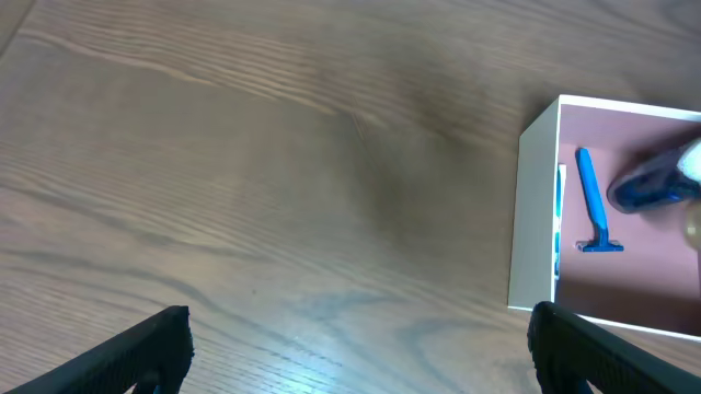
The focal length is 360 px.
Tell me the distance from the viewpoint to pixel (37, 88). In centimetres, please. 44
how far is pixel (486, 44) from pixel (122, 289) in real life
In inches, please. 20
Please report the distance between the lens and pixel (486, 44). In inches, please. 17
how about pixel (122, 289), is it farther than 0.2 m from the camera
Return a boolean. True
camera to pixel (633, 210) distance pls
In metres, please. 0.36
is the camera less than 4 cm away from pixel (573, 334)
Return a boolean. False
